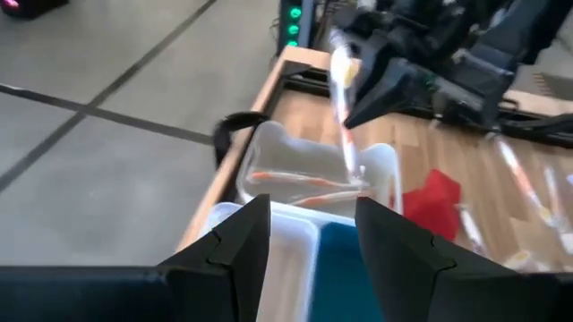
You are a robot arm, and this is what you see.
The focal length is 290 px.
The forward offset of the handle near <242, 120> from the gripper's fingertips along the approach axis is 15in.
The off-center distance of the handle near <242, 120> from the gripper centerline is 3in left.
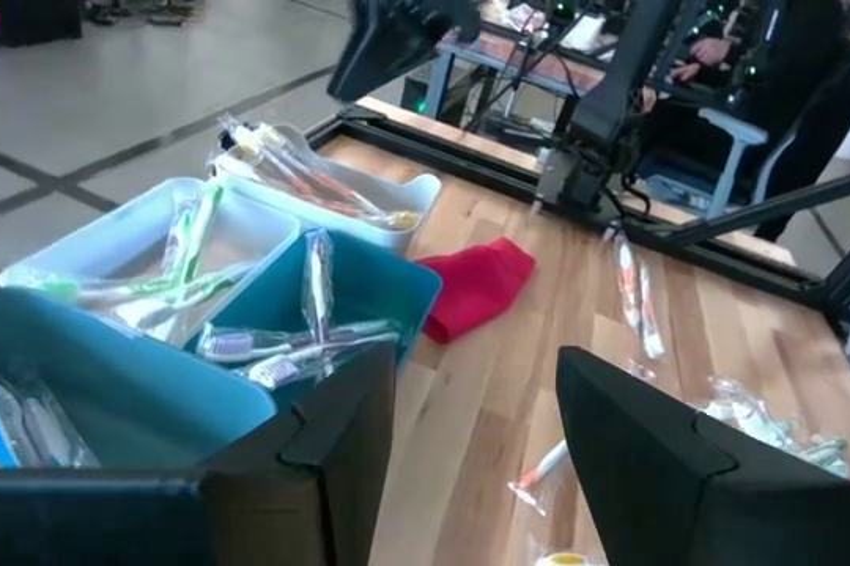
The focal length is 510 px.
The forward offset of the white bin near <112, 250> from the gripper's fingertips along the approach axis is 11in.
The off-center distance of the teal bin near <158, 407> from the gripper centerline is 7in left.
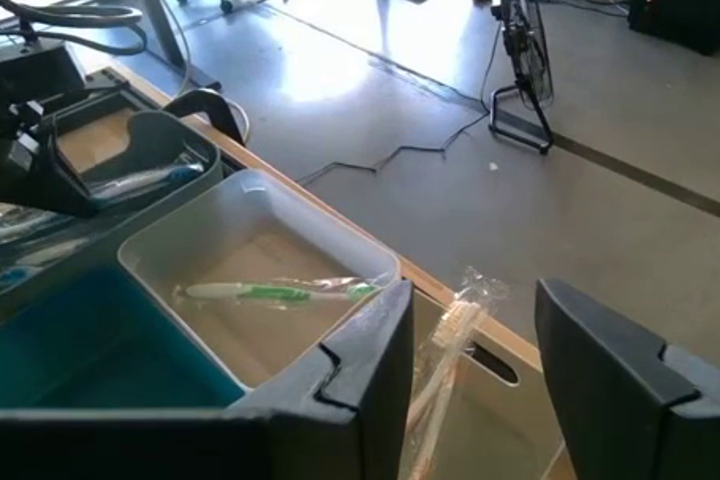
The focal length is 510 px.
The forward offset of the teal bin near <92, 352> from the gripper's fingertips along the approach axis is 9in.
The off-center distance of the teal bin near <92, 352> from the gripper centerline is 11in left.
